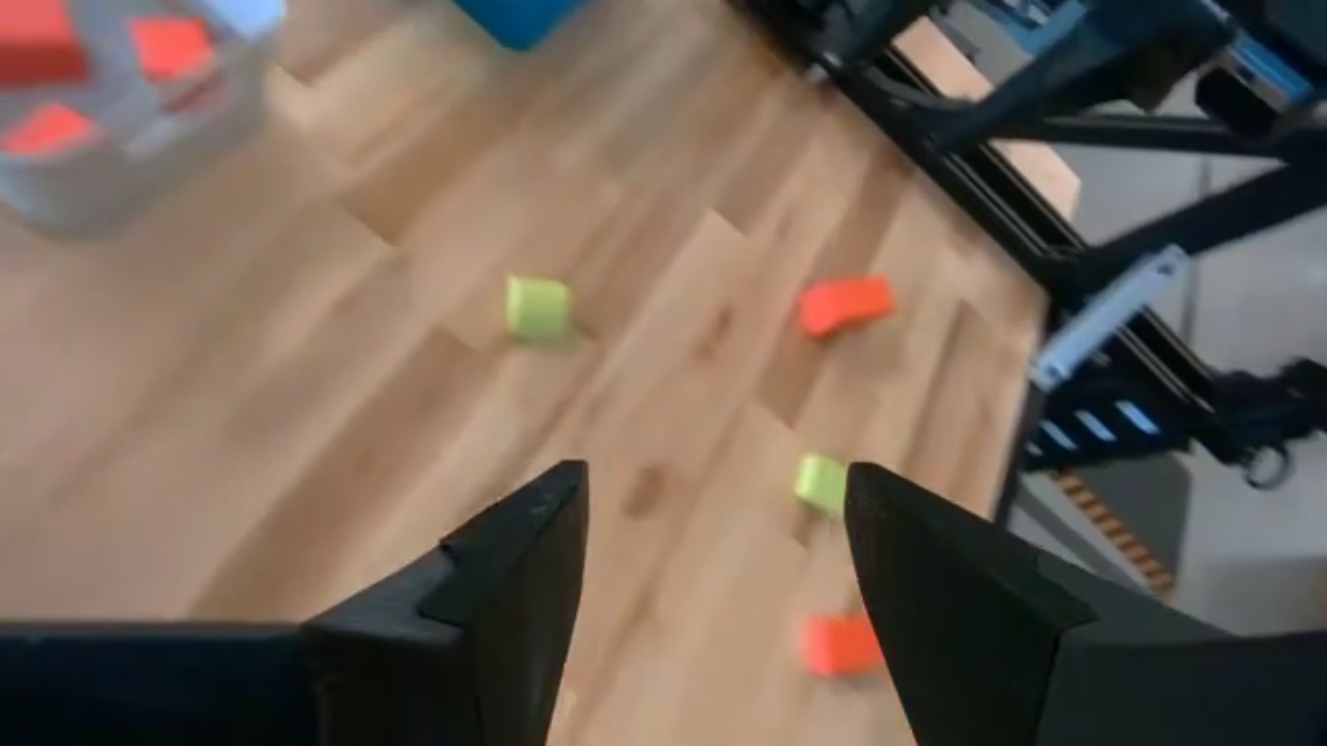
1. Hey, in this wrist-cam shot, is the cube located at (44, 52) down or up from the white bin located at (71, 189)?
Up.
2. Is the small rounded yellow-green block located at (535, 297) too wide for the fingers, given they open to 0.02 m? True or false?
True.
3. The small rounded yellow-green block located at (535, 297) is the target. Which way does the white bin located at (71, 189) have to move in the image to reach it, right or left?
Right.
4. On the screen, which way vertically is the cube located at (44, 52) from the small rounded yellow-green block located at (535, 297)? Up or down?
Up.
5. The small rounded yellow-green block located at (535, 297) is the target. Which way does the cube located at (44, 52) have to move in the image to reach it, right or left?
Right.
